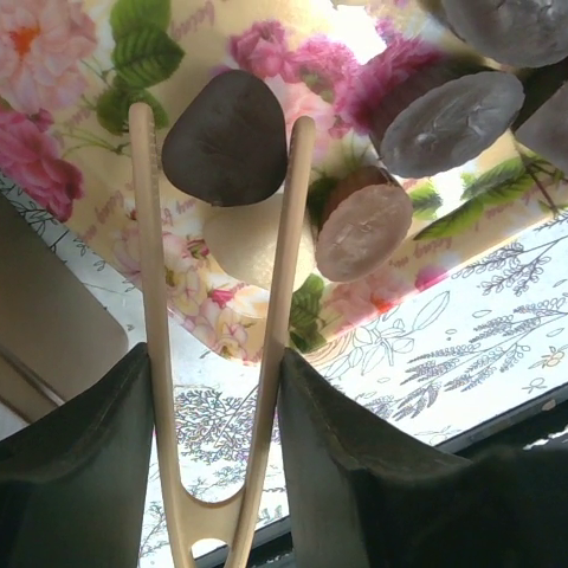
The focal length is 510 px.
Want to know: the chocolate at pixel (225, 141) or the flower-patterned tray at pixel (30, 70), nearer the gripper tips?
The chocolate
